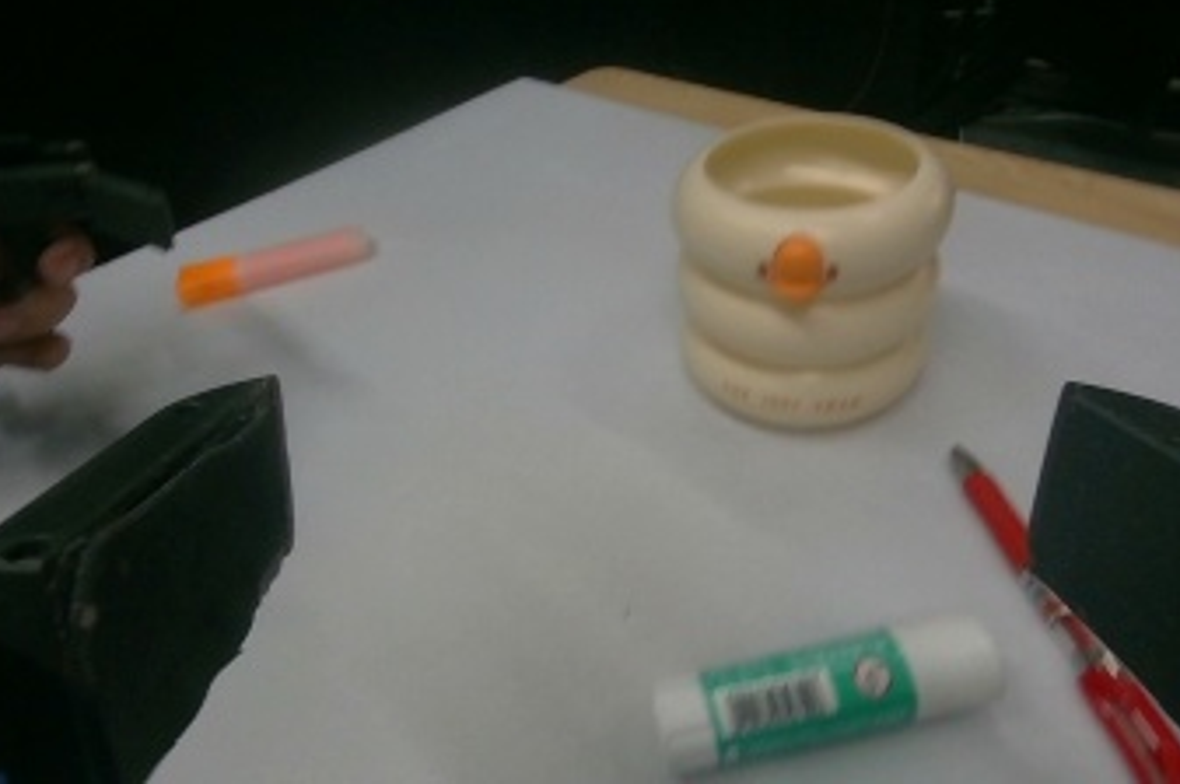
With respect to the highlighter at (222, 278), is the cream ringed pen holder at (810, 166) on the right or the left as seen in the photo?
Right

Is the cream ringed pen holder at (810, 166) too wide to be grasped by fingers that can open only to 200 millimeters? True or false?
False

